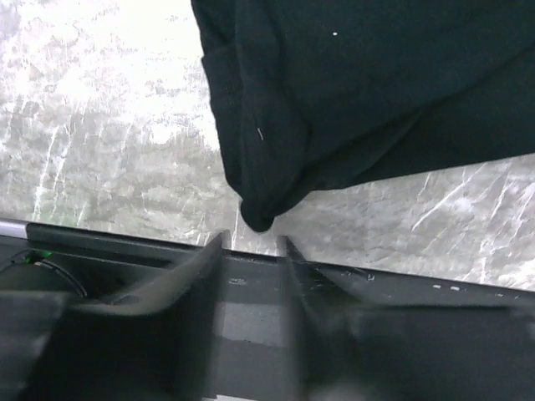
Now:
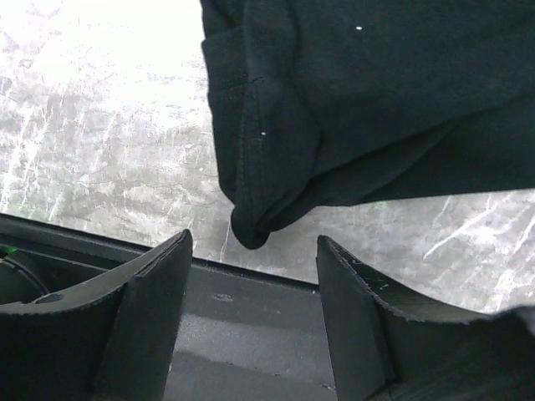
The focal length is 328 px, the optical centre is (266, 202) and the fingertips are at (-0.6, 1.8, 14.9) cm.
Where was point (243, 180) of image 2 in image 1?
[247, 174]
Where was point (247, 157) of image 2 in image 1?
[248, 154]
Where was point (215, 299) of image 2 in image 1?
[230, 284]
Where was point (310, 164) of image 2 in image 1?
[301, 155]
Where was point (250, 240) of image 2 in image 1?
[257, 227]
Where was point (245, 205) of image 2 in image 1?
[251, 196]
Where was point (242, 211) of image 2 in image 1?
[249, 202]
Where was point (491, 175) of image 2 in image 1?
[461, 150]
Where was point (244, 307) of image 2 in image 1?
[257, 289]
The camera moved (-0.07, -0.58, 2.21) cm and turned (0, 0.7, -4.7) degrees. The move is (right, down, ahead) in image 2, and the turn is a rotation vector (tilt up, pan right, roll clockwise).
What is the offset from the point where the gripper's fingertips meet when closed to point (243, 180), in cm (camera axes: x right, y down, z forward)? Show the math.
In image 1: (247, 174)
Lens distortion: small
Corrected for the turn = (247, 174) rotated by (0, -0.7, 4.7) degrees = (245, 172)
Disparity in y = 172 - 180 = -8 px, too small to triangulate
Depth by eye: about 14.9 cm
Right of the camera = (x - centre x) * depth / focal length = (243 - 266) * 14.9 / 328 = -1.0 cm
Down from the camera = (y - centre y) * depth / focal length = (180 - 202) * 14.9 / 328 = -1.0 cm
From the fingertips = (right, down, depth) - fingertips = (-1.0, -1.0, 14.9) - (-0.6, 1.8, 14.9) = (-0.4, -2.8, 0.0) cm
Is that point where the fingertips would close? no
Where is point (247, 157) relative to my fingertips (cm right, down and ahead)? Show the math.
In image 1: (248, 154)
Lens distortion: small
Corrected for the turn = (248, 154) rotated by (0, -0.7, 4.7) degrees = (248, 152)
Disparity in y = 152 - 157 = -5 px, too small to triangulate
Depth by eye: about 14.6 cm
Right of the camera = (x - centre x) * depth / focal length = (247 - 266) * 14.6 / 328 = -0.8 cm
Down from the camera = (y - centre y) * depth / focal length = (157 - 202) * 14.6 / 328 = -2.0 cm
From the fingertips = (right, down, depth) - fingertips = (-0.8, -2.0, 14.6) - (-0.6, 1.8, 14.9) = (-0.2, -3.8, -0.3) cm
Is that point where the fingertips would close? no
